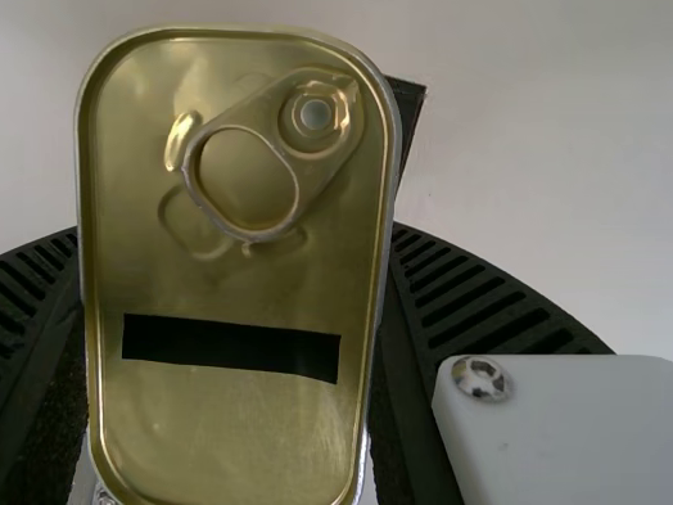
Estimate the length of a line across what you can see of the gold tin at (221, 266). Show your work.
Actual size: about 5.8 cm
Opposite edges: (81, 266), (387, 266)
Size in pixels = 387 - 81 = 306 px
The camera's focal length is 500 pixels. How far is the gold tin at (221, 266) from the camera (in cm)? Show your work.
Depth = focal length * actual size / size in pixels = 500 * 5.8 / 306 = 9.5 cm
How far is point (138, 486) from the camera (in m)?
0.10
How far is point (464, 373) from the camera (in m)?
0.07
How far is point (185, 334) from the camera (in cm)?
9.8
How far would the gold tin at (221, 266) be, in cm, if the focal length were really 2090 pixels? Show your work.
Depth = focal length * actual size / size in pixels = 2090 * 5.8 / 306 = 39.6 cm
